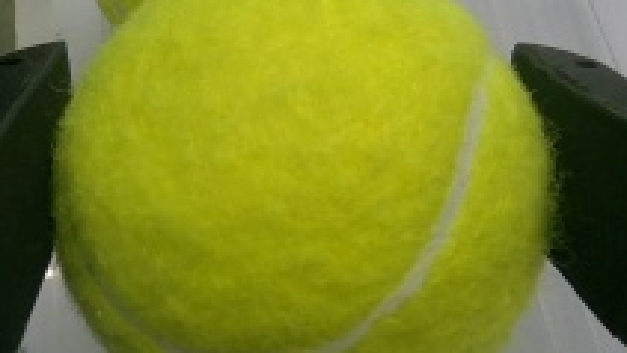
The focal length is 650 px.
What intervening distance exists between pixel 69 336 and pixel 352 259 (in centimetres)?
12.2

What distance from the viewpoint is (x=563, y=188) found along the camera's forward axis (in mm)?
99

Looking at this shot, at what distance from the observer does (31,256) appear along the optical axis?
85 millimetres

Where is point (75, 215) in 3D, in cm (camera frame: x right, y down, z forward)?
(-3.2, 0.5, 8.5)

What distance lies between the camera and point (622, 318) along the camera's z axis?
0.089m

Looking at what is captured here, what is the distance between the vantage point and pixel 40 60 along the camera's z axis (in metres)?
0.094

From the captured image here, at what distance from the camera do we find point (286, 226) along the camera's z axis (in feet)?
0.244

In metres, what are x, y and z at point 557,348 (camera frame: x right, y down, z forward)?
(0.060, 0.043, 0.169)

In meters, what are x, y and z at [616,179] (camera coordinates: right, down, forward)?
(0.039, 0.000, 0.088)

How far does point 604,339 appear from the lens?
0.558 feet

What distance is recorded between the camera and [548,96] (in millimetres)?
100

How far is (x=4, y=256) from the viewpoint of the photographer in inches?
3.05

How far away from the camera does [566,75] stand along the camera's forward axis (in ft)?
0.326

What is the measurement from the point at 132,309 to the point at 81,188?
0.058ft

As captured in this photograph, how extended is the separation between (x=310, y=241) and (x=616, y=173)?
4.3cm
